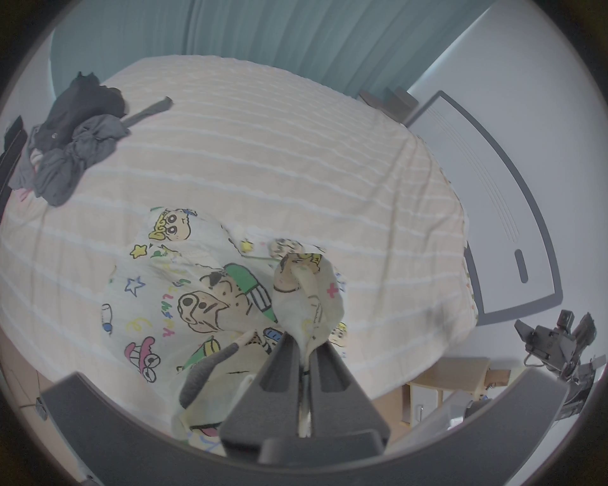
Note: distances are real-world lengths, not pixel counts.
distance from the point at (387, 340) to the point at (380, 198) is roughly 37 cm
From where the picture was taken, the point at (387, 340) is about 29 cm away.
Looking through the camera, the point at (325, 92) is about 71 cm away.
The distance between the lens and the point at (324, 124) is 51 cm.
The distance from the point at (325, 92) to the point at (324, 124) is 45 cm.
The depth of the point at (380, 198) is 44 cm.
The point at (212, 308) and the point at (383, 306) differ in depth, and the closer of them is the point at (212, 308).
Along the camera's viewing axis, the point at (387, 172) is 52 cm out.
